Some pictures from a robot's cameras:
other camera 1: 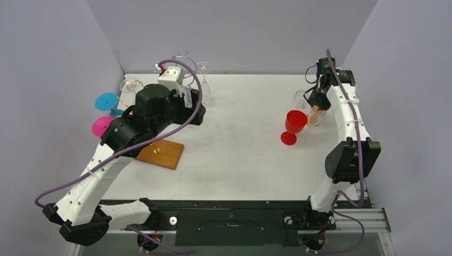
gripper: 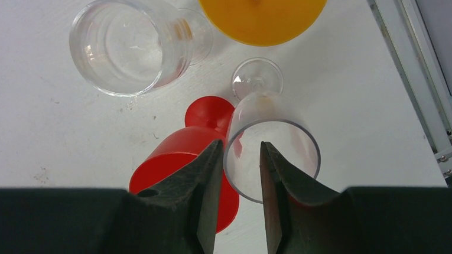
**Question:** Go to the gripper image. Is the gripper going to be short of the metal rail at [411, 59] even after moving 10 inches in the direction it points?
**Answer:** No

